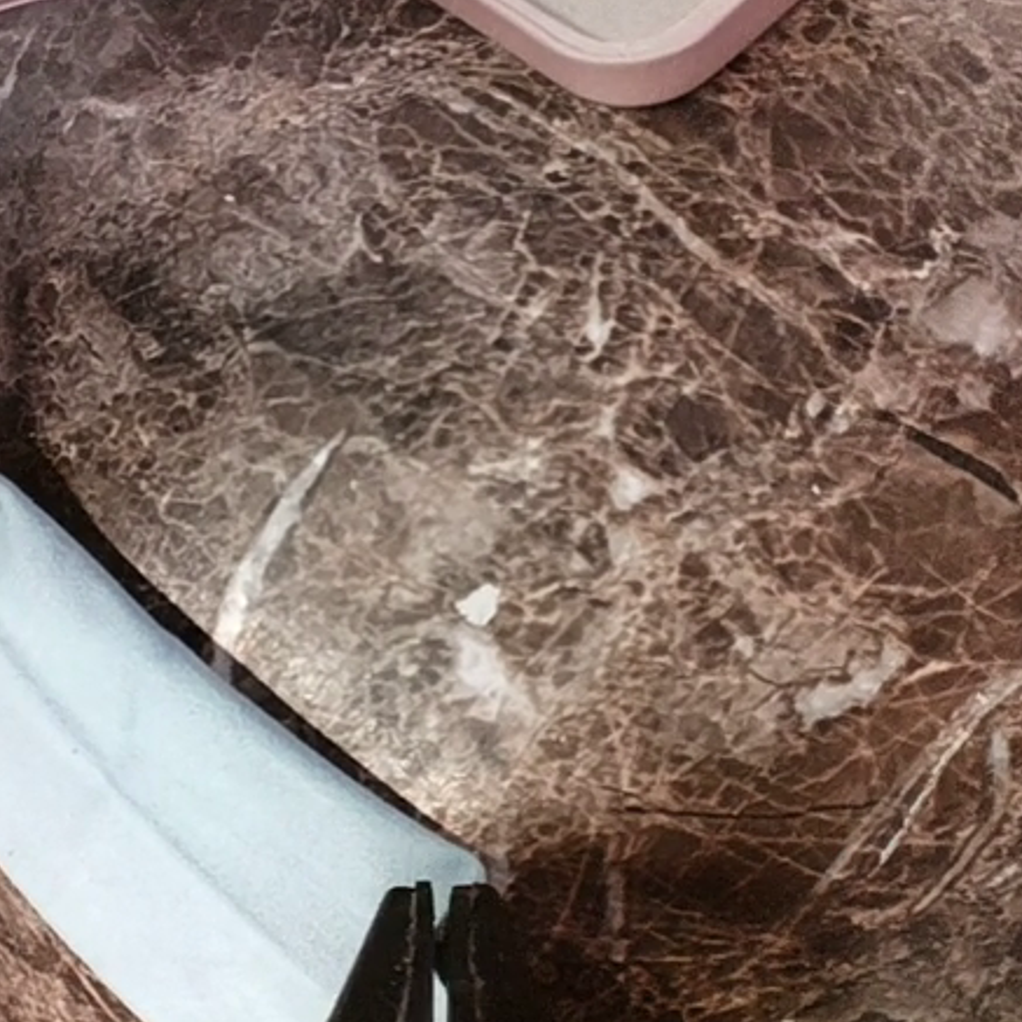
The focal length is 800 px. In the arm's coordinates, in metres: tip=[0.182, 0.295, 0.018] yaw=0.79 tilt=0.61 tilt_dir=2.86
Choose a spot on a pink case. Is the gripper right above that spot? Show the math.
Pink case: pixel (670, 59)
Where the gripper would land: (449, 905)
Offset right in the picture ≈ 0.033 m
Offset up in the picture ≈ 0.107 m
Picture right, in the arm's axes = (cos(yaw), sin(yaw)) = (cos(0.79), sin(0.79)) = (0.704, 0.710)
Picture up, in the arm's axes = (-sin(yaw), cos(yaw)) = (-0.710, 0.704)
Move = offset right × picture right + offset up × picture up = 0.033 × (0.704, 0.710) + 0.107 × (-0.710, 0.704) = (-0.053, 0.099) m
Target = tip + move = (0.182, 0.295) + (-0.053, 0.099) = (0.129, 0.394) m
Length of the move = √((-0.053)² + 0.099²) = 0.112 m
Lined up (within 0.02 m)? 0.112 ≥ 0.02, so no
